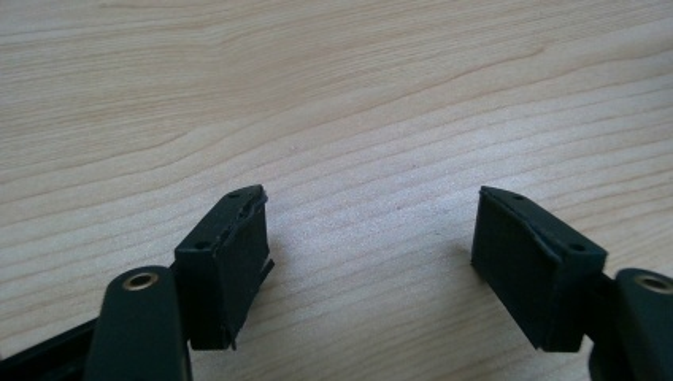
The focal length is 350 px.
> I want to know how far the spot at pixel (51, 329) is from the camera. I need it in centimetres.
That's 11.5 cm.
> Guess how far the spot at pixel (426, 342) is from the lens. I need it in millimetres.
The camera is 123 mm from the spot at pixel (426, 342).
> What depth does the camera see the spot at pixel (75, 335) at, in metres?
0.062 m, roughly.
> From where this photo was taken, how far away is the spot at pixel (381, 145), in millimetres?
About 164 mm.
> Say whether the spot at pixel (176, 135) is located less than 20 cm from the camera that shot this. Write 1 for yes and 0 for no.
1
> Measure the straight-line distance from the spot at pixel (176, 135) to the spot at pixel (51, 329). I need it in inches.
Estimated: 3.3 in.
